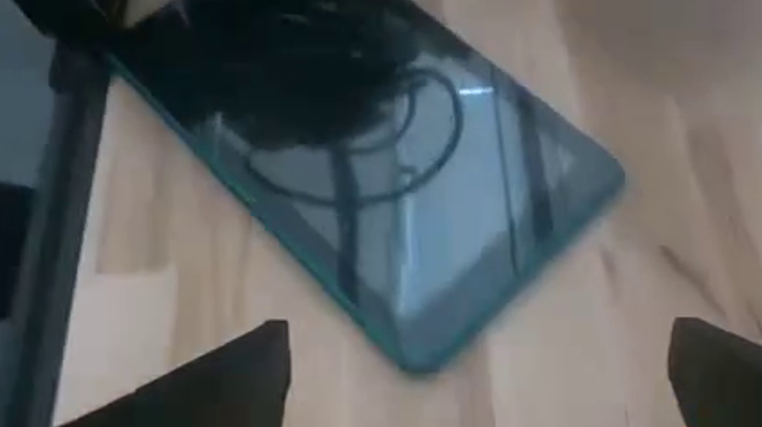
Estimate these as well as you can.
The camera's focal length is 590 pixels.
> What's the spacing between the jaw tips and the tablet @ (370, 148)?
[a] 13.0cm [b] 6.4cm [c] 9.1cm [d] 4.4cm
[a]
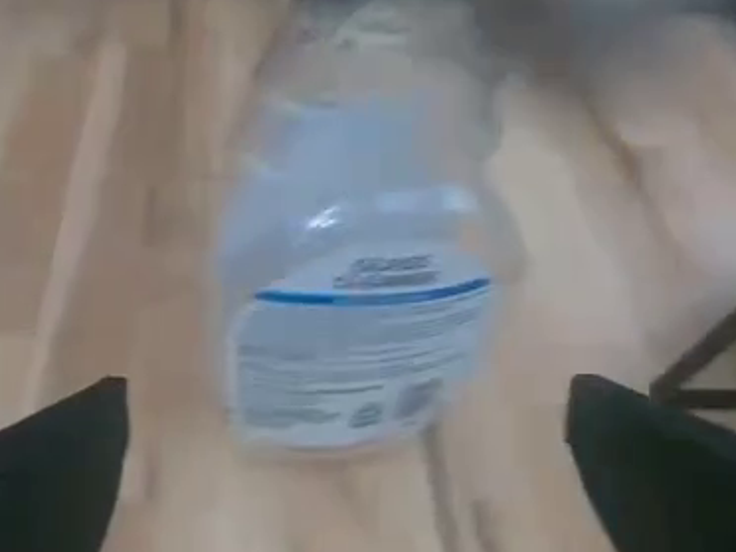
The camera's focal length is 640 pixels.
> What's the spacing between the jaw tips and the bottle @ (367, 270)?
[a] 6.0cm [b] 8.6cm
[b]
